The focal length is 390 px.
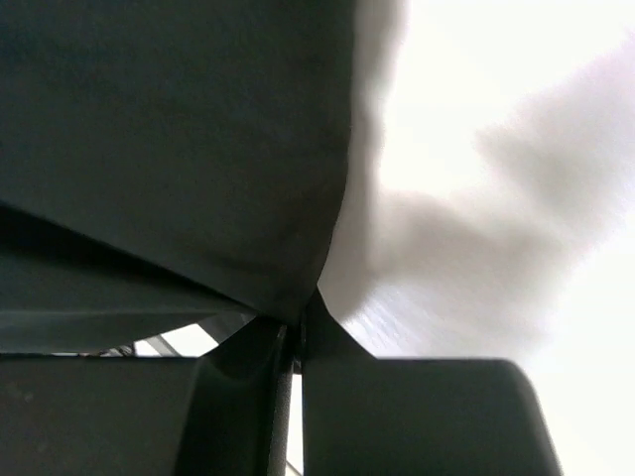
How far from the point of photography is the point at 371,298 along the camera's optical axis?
5.36 inches

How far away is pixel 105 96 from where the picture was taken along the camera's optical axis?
89 millimetres

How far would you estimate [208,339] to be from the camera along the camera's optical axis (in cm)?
23.8

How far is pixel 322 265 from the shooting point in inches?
5.12

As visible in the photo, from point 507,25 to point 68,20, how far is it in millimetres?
90

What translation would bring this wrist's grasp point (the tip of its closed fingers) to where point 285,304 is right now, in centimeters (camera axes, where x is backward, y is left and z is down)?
(3.7, 0.3, 0.1)

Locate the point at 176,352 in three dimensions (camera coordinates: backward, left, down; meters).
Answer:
(-0.286, 0.105, 0.080)

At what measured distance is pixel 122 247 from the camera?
103 millimetres

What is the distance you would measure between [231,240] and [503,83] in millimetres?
77

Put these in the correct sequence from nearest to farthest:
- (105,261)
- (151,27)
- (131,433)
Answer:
1. (131,433)
2. (151,27)
3. (105,261)

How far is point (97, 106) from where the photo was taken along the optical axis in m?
0.09

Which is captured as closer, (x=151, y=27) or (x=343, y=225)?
(x=151, y=27)

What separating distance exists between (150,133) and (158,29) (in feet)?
0.08

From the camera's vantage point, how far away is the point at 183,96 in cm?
9.3

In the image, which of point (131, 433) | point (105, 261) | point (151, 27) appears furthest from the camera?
point (105, 261)

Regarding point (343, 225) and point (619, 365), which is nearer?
point (619, 365)

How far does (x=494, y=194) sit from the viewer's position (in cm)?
9.3

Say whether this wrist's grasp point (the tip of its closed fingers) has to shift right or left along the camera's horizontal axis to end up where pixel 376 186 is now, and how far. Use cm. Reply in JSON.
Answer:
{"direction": "right", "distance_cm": 2.3}

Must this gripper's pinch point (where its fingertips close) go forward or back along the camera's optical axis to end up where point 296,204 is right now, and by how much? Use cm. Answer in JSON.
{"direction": "back", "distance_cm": 3.6}

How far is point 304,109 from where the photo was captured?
102mm

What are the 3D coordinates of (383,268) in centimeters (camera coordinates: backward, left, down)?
(-12.6, -2.1, 0.8)

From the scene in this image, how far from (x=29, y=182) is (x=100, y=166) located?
0.02 m

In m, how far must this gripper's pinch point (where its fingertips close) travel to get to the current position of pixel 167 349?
0.18

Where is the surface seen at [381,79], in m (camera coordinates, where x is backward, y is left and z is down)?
(-0.095, -0.016, -0.040)

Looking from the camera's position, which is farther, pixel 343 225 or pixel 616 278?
pixel 343 225

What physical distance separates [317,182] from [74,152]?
0.06 m
